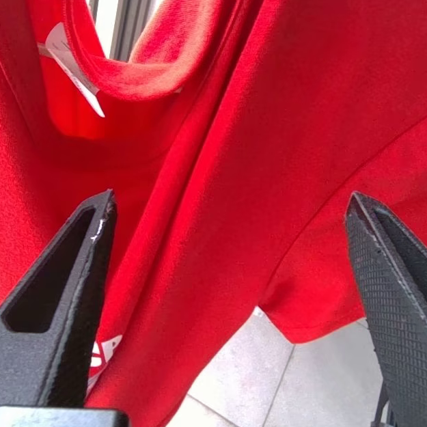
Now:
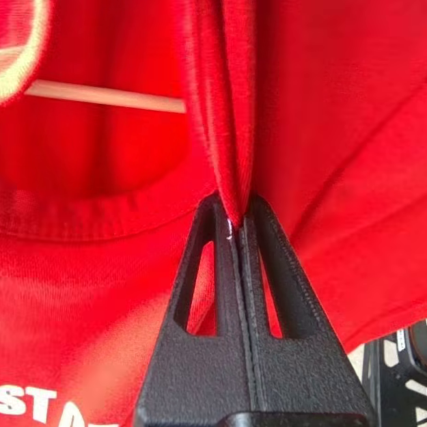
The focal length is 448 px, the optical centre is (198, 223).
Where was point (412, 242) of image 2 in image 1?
[426, 226]
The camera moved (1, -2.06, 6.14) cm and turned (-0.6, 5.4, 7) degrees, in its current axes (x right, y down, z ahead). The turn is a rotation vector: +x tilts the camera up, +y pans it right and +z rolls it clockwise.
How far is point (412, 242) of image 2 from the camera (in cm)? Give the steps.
Match in image 1: (426, 226)
Lens distortion: small
With the camera's turn undone = (426, 226) rotated by (0.6, -5.4, -7) degrees = (374, 197)
Shift in y = 197 - 242 = -45 px
Pixels from centre = 197 - 223 = -26 px
Depth = (focal length * move down - pixels from centre * move ahead) / shift = (448 * (-2.06) - (-26) * 6.14) / (-45) = (-922.88 - (-159.64)) / (-45) = -763.24 / (-45) = 17.0 cm
